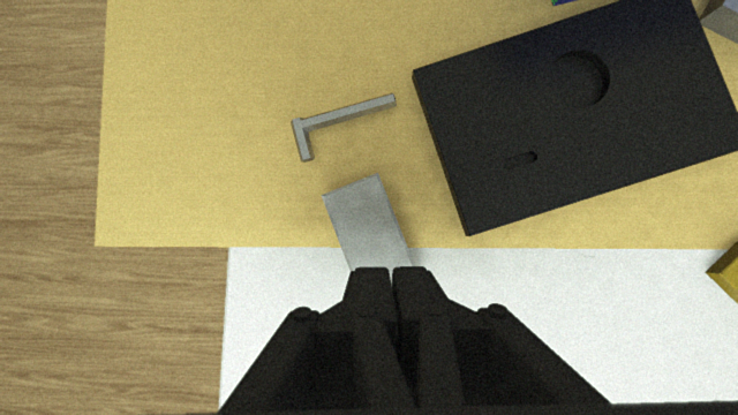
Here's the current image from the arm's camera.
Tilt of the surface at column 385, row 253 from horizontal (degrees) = 0
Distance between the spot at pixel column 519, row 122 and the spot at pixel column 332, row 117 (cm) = 8.9
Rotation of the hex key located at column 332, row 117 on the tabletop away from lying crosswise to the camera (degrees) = 15
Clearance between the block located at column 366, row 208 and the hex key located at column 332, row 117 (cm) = 2.1
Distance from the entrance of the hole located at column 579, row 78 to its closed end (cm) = 0.7
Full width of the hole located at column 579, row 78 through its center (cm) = 2.8
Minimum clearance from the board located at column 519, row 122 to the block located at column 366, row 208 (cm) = 2.9
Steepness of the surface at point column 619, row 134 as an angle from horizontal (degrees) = 0
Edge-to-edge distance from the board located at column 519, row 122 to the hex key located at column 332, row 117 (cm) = 1.2
